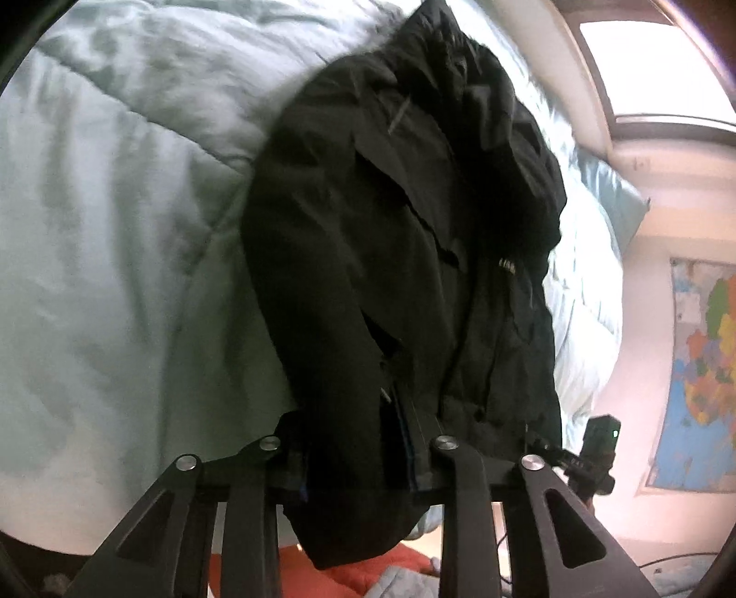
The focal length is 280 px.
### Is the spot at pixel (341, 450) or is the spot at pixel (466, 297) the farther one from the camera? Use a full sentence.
Comparing how far the spot at pixel (341, 450) and the spot at pixel (466, 297) are from the camera, the farther is the spot at pixel (466, 297).

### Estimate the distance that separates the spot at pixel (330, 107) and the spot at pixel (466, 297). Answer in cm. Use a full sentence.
A straight line from the spot at pixel (330, 107) to the spot at pixel (466, 297) would be 20.7 centimetres long.

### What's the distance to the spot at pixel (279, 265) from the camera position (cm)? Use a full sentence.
The spot at pixel (279, 265) appears at a camera distance of 10.1 centimetres.

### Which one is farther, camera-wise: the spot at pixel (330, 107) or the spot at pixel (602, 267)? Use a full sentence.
Of the spot at pixel (330, 107) and the spot at pixel (602, 267), the one farther from the camera is the spot at pixel (602, 267).

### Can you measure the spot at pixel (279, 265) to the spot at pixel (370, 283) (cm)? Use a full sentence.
The spot at pixel (279, 265) and the spot at pixel (370, 283) are 8.8 centimetres apart.

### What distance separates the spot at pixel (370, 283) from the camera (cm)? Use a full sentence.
The distance from the camera to the spot at pixel (370, 283) comes out to 18.1 centimetres.

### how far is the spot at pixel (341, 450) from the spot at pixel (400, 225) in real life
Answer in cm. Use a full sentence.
The straight-line distance between the spot at pixel (400, 225) and the spot at pixel (341, 450) is 15.0 centimetres.

